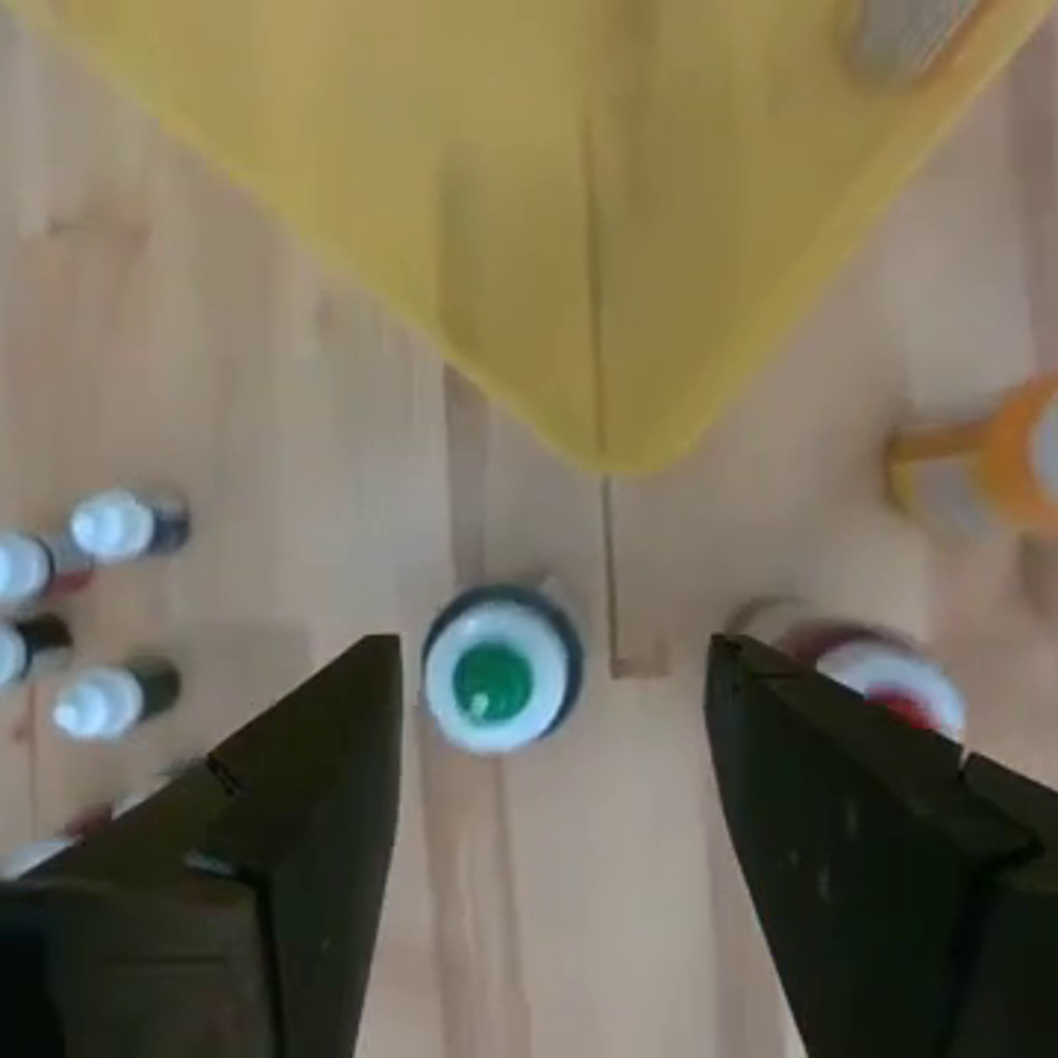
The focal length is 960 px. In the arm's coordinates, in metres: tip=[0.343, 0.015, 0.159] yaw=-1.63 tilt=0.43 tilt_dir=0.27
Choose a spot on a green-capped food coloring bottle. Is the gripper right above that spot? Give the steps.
Green-capped food coloring bottle: at (495, 674)
Spot straight below the gripper: (605, 612)
Offset right in the image ~ -0.019 m
Offset up in the image ~ -0.007 m
Image right, in the arm's axes = (cos(yaw), sin(yaw)) = (cos(-1.63), sin(-1.63)) = (-0.059, -0.998)
Image up, in the arm's axes = (-sin(yaw), cos(yaw)) = (0.998, -0.059)
Move = offset right * image right + offset up * image up = -0.019 * (-0.059, -0.998) + (-0.007) * (0.998, -0.059) = (-0.006, 0.019) m
New position = tip + move = (0.343, 0.015) + (-0.006, 0.019) = (0.337, 0.034) m
Length of the move = sqrt((-0.006)**2 + 0.019**2) = 0.01992 m
Lined up (within 0.02 m)? 0.01992 < 0.02, so yes
